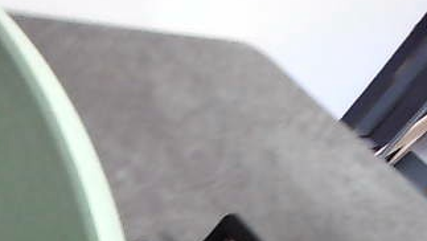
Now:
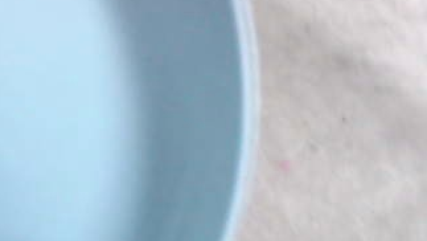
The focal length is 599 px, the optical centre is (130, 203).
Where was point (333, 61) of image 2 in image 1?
out of view
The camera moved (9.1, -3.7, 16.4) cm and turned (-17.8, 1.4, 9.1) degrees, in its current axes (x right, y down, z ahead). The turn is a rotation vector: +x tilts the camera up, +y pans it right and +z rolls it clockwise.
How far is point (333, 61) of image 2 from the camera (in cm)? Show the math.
Match in image 1: out of view, so can't triangulate
Depth by eye ~ 49.3 cm
